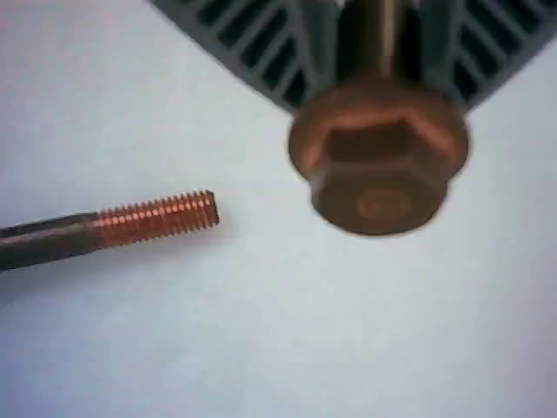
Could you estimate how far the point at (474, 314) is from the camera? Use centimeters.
22
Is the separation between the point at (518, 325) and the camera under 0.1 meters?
Nope.
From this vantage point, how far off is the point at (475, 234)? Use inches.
8
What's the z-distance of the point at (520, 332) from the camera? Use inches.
8
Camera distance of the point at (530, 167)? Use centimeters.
20
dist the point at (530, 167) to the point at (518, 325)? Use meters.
0.09
